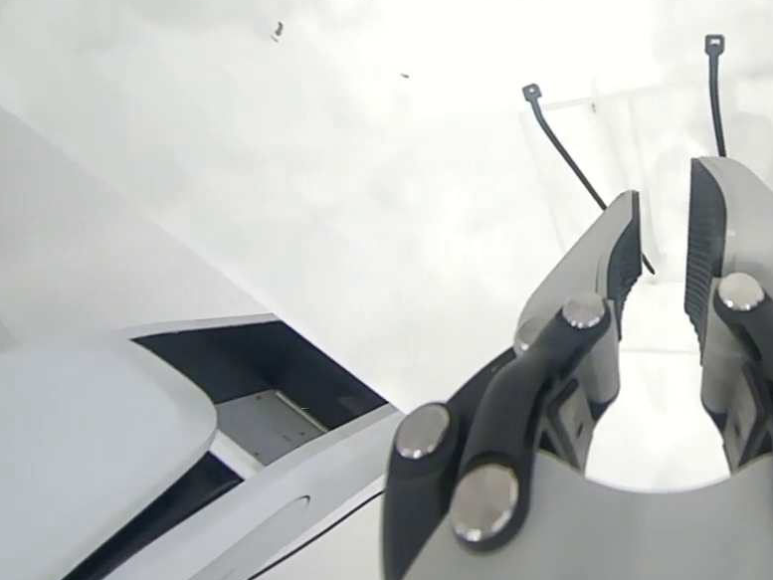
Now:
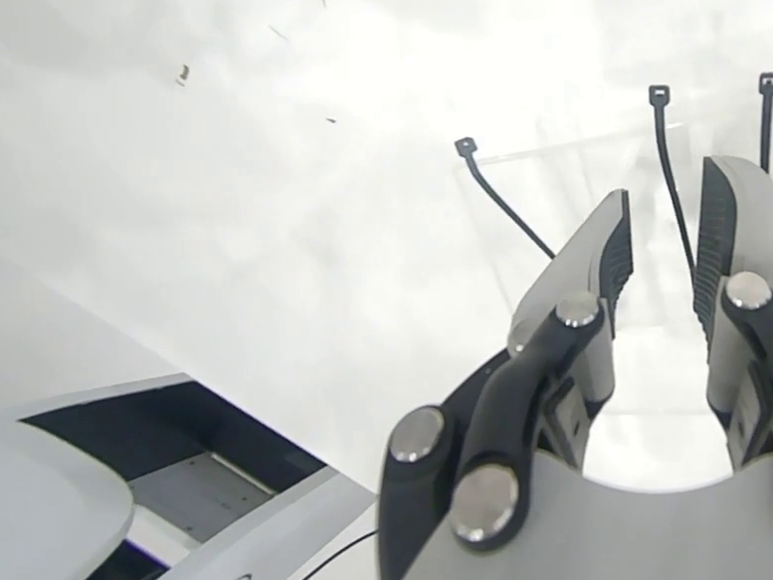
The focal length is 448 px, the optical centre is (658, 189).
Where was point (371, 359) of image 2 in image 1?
[429, 301]
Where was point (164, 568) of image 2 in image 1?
[240, 480]
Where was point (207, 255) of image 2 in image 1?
[290, 198]
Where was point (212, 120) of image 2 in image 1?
[301, 74]
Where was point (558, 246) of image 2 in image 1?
[606, 199]
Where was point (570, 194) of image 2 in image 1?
[620, 149]
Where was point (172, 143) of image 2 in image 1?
[265, 94]
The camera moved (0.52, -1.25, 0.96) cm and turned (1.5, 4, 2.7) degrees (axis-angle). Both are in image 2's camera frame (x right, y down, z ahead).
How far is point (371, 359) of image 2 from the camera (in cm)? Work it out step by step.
Match in image 1: (429, 301)
Lens distortion: small
With the camera's turn undone = (429, 301) rotated by (-1.5, -4, -2.7) degrees = (392, 330)
Parallax in y = 330 - 359 = -29 px
Pixels from centre = 330 - 189 = 141 px
Depth = (focal length * move down - pixels from centre * move ahead) / parallax = (448 * (-1.25) - 141 * 0.96) / (-29) = (-560 - 135.36) / (-29) = -695.36 / (-29) = 24.0 cm
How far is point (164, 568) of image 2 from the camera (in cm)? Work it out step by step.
Match in image 1: (240, 480)
Lens distortion: too large to triangulate
Depth ~ 31.0 cm
